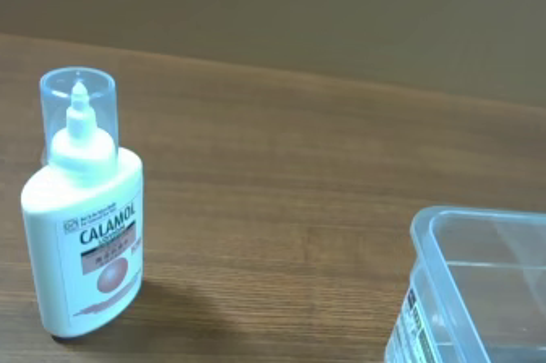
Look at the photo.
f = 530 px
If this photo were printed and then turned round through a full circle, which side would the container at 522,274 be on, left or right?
right
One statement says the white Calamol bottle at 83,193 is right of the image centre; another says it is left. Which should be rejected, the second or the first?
the first
